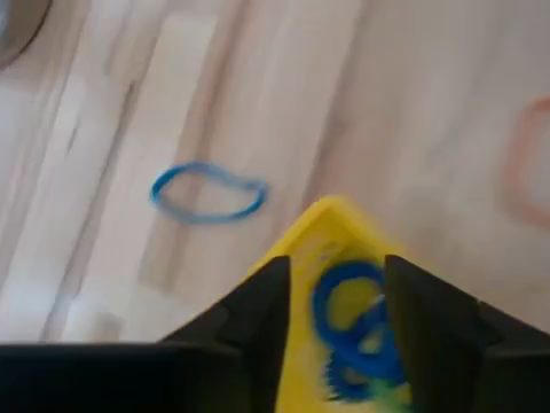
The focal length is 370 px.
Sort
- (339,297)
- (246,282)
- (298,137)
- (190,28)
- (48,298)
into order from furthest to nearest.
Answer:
(48,298), (190,28), (298,137), (339,297), (246,282)

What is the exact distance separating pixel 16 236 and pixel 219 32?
213 mm

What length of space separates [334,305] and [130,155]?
0.551 ft

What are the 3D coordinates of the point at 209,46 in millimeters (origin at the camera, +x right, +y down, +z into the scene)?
(-42, -102, 241)

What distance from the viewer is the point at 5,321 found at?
0.29m

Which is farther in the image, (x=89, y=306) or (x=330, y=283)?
(x=89, y=306)

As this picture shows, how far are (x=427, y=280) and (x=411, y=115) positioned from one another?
128 mm

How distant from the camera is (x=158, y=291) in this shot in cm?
23.7

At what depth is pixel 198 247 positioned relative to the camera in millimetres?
229

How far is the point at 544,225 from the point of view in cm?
15.9

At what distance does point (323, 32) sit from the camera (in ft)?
0.69

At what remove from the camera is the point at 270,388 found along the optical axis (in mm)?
78

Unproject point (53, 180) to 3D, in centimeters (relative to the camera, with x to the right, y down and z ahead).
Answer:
(-16.1, -1.9, 28.3)

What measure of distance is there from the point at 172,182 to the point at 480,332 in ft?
0.69

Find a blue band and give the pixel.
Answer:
(207, 192)

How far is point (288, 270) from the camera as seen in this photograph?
96mm

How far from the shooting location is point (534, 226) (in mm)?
161

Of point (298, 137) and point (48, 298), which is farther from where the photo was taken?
point (48, 298)
